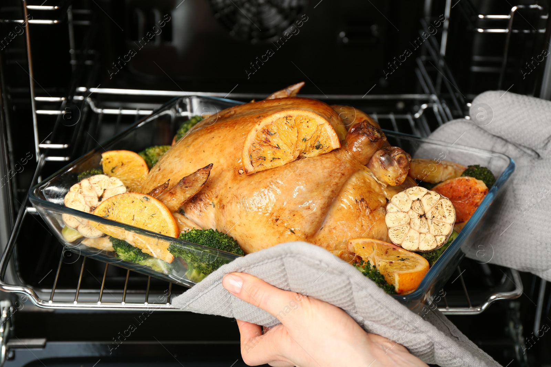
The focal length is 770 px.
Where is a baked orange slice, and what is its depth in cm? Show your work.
Position in the image: (286, 139)
Endpoints: (242, 152), (332, 126)
Size in pixels = √((332 − 242)² + (152 − 126)²) = 94 px
Physical size ≈ 7.1 cm
Depth = focal length × physical size / size in pixels = 770 × 7.1 / 94 = 58.2 cm
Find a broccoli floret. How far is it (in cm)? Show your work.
Position in the image: (204, 255)
Endpoints: (174, 255), (237, 243)
Size in pixels = √((237 − 174)² + (255 − 243)²) = 64 px
Physical size ≈ 4.9 cm
Depth = focal length × physical size / size in pixels = 770 × 4.9 / 64 = 59.0 cm
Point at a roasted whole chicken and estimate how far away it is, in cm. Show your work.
Position in the image: (286, 173)
Endpoints: (151, 169), (414, 182)
Size in pixels = √((414 − 151)² + (182 − 169)²) = 263 px
Physical size ≈ 20.2 cm
Depth = focal length × physical size / size in pixels = 770 × 20.2 / 263 = 59.1 cm
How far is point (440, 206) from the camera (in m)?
0.580
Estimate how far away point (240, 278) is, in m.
0.545
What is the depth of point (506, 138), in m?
0.677
